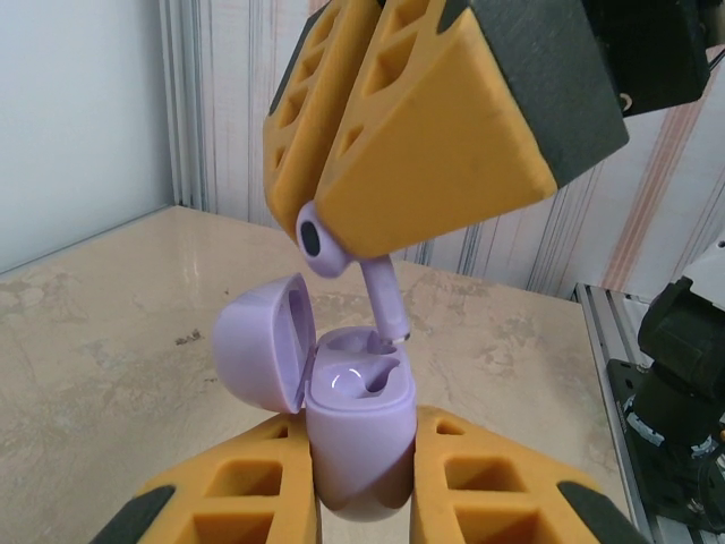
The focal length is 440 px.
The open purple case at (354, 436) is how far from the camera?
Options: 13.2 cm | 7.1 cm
7.1 cm
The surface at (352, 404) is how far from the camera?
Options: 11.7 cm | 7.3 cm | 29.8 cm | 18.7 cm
7.3 cm
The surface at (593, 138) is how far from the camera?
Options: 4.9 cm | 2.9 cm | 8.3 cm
8.3 cm
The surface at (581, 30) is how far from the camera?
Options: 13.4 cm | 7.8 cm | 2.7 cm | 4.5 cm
7.8 cm
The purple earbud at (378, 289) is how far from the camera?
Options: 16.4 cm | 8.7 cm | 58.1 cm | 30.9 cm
8.7 cm
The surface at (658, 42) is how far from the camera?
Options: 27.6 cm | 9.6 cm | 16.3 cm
9.6 cm
